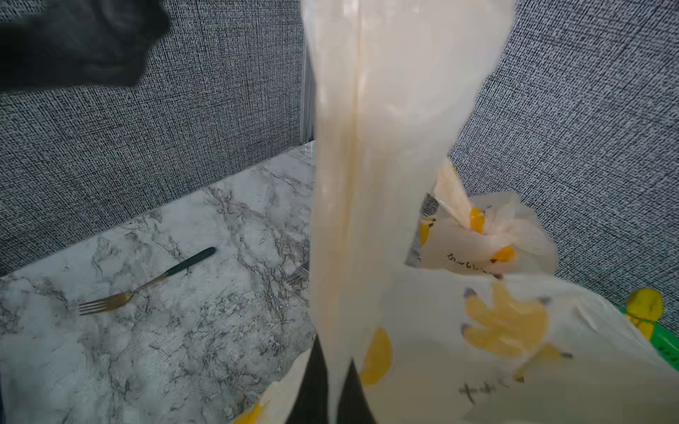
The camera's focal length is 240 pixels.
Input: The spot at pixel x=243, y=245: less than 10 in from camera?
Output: No
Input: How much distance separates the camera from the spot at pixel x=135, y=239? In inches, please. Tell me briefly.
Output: About 18 in from the camera.
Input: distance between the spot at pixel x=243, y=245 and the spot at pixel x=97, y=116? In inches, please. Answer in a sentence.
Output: It comes to 13 in.
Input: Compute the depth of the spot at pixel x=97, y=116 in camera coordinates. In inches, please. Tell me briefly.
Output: 17 in or so.
